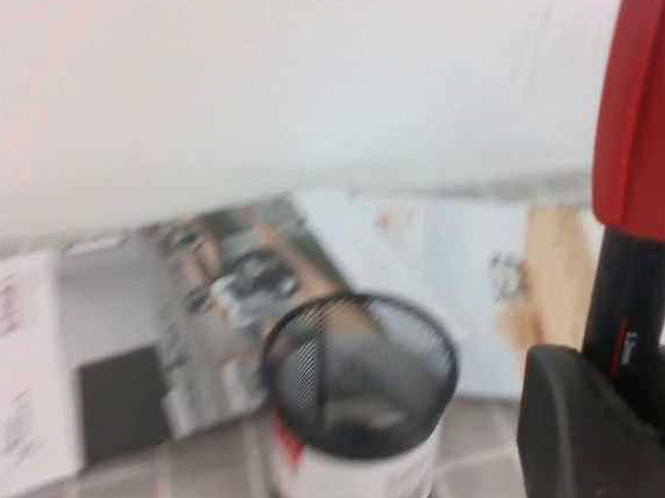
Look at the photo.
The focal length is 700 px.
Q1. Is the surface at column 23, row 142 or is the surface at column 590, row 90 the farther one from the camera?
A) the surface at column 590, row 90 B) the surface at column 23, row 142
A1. A) the surface at column 590, row 90

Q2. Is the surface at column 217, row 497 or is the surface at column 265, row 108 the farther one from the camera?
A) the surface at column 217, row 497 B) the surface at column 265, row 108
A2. B) the surface at column 265, row 108

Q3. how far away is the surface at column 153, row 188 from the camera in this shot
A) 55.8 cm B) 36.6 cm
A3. A) 55.8 cm

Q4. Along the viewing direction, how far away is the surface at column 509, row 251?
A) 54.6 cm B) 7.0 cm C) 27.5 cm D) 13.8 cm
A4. A) 54.6 cm

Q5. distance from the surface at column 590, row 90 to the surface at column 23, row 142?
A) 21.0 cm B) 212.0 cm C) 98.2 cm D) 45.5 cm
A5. D) 45.5 cm

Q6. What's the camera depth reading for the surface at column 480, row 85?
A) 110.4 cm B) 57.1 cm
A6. B) 57.1 cm

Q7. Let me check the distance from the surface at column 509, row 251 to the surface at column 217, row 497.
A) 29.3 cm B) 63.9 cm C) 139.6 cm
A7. A) 29.3 cm

